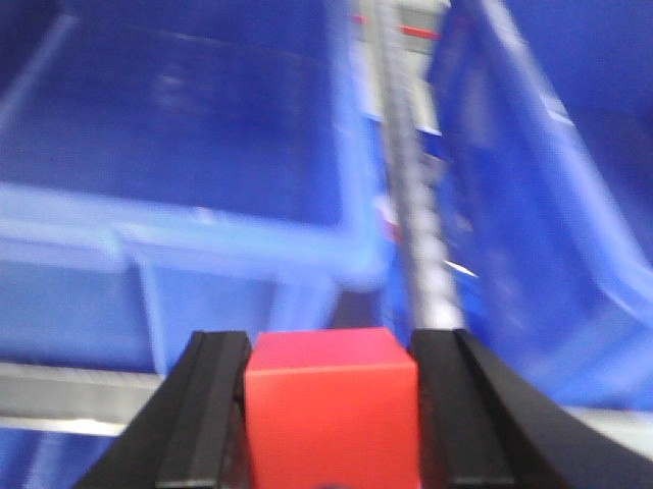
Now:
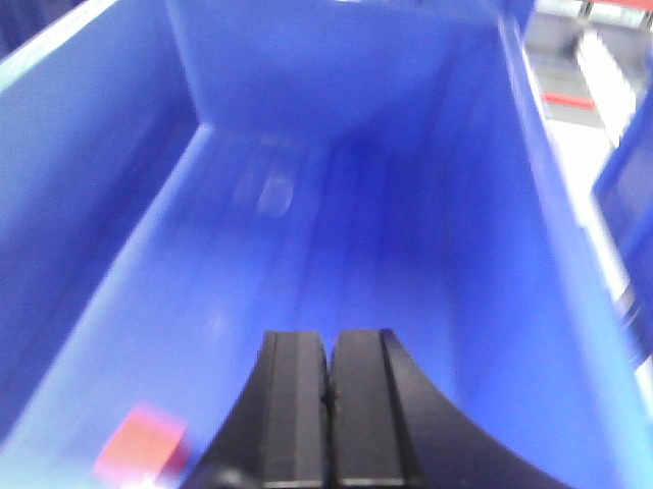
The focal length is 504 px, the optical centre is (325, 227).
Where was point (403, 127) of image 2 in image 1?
[259, 15]
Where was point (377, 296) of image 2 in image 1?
[232, 157]
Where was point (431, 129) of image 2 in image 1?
[284, 17]
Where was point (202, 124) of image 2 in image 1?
[63, 11]
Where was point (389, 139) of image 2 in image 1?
[248, 26]
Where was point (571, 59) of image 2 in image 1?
out of view
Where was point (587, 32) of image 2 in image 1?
out of view
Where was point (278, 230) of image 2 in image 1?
[142, 105]
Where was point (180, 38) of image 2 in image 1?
out of view
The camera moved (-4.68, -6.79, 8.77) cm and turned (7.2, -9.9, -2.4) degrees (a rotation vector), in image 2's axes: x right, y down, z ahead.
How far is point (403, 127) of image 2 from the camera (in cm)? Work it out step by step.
In image 1: (259, 15)
Lens distortion: small
Corrected for the turn = (259, 15) rotated by (-7.2, 9.9, 2.4) degrees = (355, 87)
Parallax in x = 355 − 403 = -48 px
Pixels from centre = 355 − 325 = 30 px
Depth = (focal length × move right − pixels from centre × move ahead) ÷ parallax = (504 × (-4.68) − 30 × 8.77) ÷ (-48) = (-2358.72 − 263.1) ÷ (-48) = -2621.82 ÷ (-48) = 54.6 cm
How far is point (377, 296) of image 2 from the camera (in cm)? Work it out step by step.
In image 1: (232, 157)
Lens distortion: small
Corrected for the turn = (232, 157) rotated by (-7.2, 9.9, 2.4) degrees = (322, 220)
Parallax in y = 220 − 296 = -76 px
Pixels from centre = 220 − 227 = -7 px
Depth = (focal length × move down − pixels from centre × move ahead) ÷ parallax = (504 × (-6.79) − (-7) × 8.77) ÷ (-76) = (-3422.16 − (-61.39)) ÷ (-76) = -3360.77 ÷ (-76) = 44.2 cm
